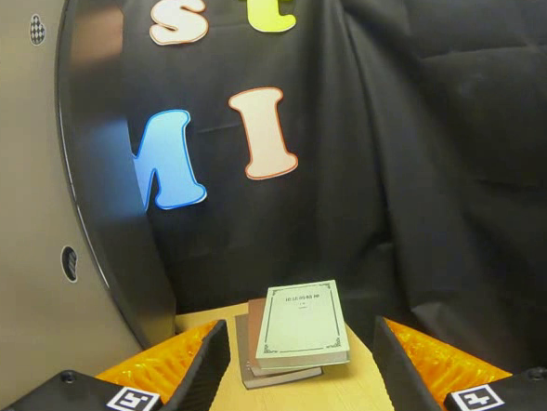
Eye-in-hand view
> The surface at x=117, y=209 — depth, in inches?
17.4
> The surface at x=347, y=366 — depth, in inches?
20.1
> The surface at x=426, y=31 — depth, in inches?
21.1
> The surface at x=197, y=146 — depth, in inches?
31.0
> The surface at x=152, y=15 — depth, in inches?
27.6
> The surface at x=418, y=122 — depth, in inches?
25.6
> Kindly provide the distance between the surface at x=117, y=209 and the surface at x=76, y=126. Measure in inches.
7.2
